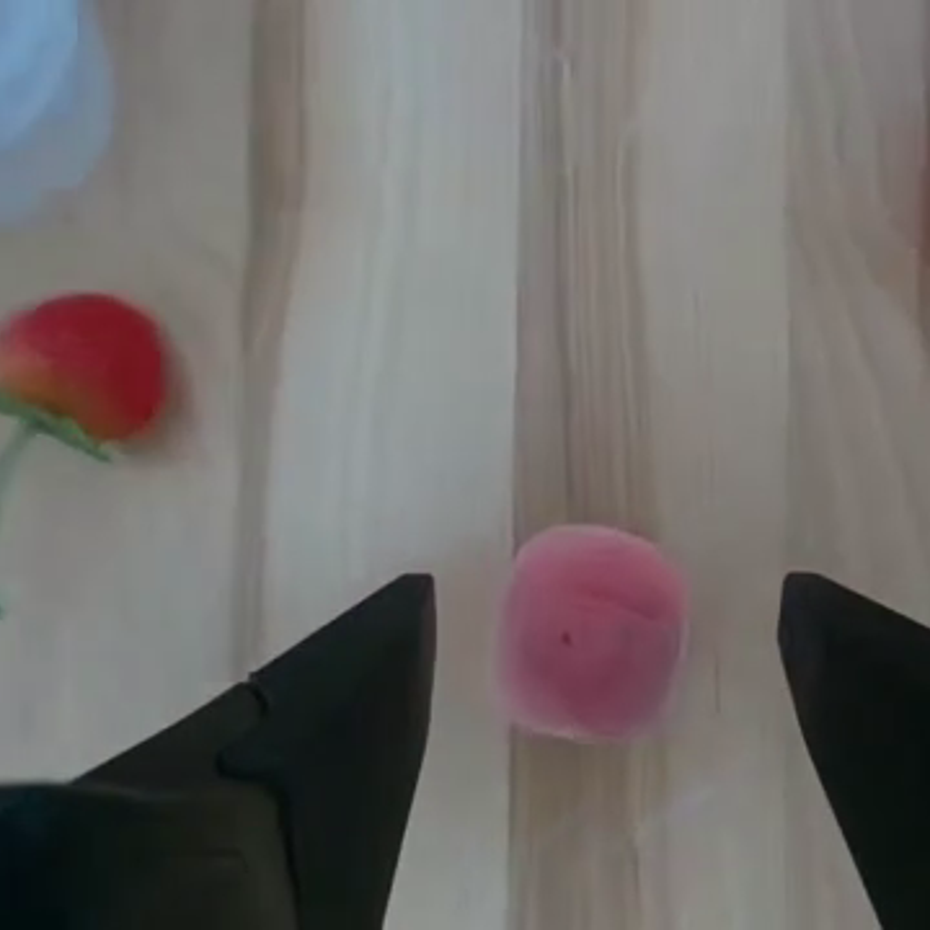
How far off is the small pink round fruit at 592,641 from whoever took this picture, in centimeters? About 11.7cm
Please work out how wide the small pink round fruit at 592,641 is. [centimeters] About 2.7cm
